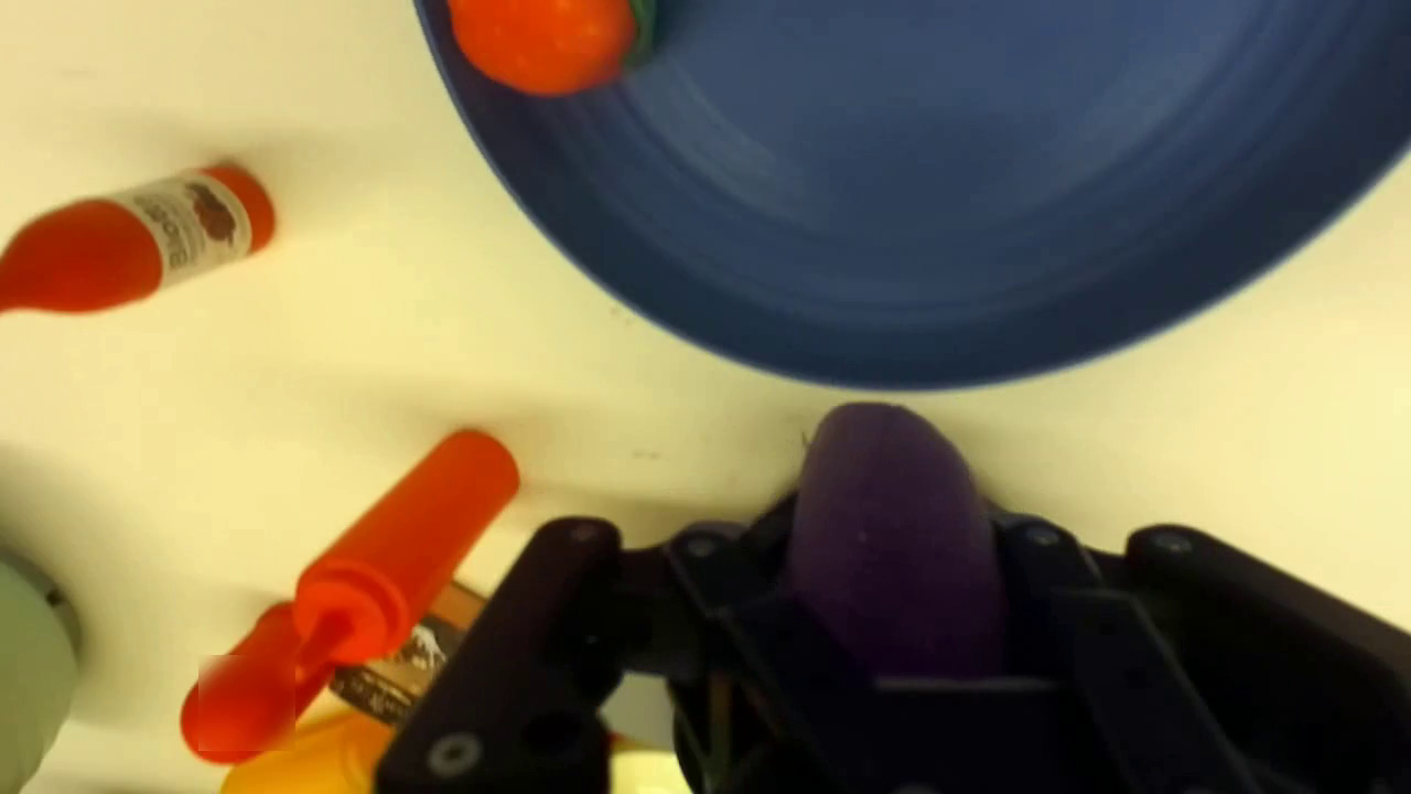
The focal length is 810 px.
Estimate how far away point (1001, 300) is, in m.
0.229
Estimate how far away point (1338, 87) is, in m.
0.191
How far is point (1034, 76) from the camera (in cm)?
21.6
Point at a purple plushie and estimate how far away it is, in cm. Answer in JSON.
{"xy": [893, 517], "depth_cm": 12.8}
